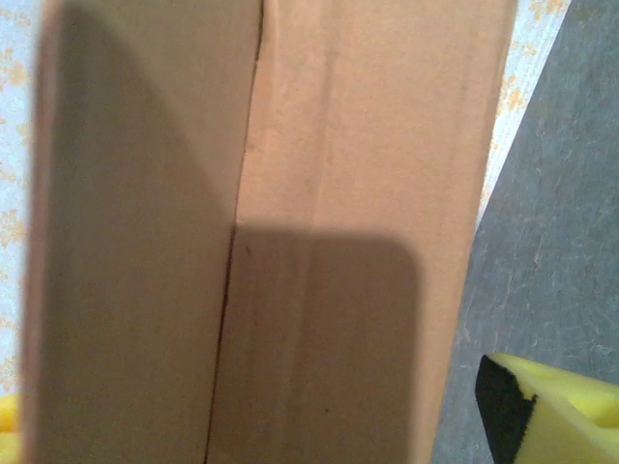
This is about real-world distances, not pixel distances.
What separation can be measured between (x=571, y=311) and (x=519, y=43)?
402 mm

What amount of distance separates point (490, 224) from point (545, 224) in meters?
0.111

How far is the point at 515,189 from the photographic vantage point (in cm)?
50.8

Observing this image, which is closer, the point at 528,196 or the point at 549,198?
the point at 549,198

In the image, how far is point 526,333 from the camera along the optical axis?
0.394 metres

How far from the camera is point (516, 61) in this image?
545 millimetres

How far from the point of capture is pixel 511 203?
0.505 metres

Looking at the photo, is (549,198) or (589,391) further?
(549,198)

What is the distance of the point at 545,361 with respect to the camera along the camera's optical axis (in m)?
0.358

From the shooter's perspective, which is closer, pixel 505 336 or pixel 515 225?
pixel 505 336

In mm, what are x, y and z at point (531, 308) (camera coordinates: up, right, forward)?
(-81, 241, 401)

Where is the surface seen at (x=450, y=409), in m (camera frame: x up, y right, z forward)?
(-0.223, 0.183, 0.476)

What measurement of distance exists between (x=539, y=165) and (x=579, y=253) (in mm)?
155

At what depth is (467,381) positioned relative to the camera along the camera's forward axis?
463mm

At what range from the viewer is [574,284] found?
1.167 ft

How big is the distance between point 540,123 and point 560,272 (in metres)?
0.230

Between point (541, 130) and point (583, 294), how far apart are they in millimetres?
251

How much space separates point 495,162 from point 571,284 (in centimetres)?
25.3

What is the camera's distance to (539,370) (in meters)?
0.072

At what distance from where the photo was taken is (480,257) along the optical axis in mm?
534

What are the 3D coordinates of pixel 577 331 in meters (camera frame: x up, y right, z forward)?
(-0.087, 0.243, 0.335)

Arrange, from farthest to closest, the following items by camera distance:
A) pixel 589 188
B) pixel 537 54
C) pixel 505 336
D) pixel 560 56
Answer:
1. pixel 537 54
2. pixel 560 56
3. pixel 505 336
4. pixel 589 188

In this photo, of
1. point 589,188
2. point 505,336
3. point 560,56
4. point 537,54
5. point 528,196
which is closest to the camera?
point 589,188
